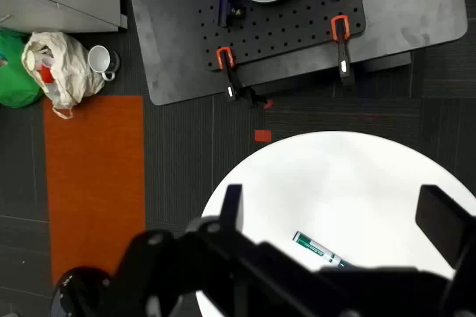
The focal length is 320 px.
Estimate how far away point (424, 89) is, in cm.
116.4
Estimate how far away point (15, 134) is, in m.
1.64
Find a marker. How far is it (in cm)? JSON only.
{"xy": [302, 239], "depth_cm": 63.5}
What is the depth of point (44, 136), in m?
1.58
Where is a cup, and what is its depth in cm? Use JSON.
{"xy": [104, 60], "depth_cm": 138.0}
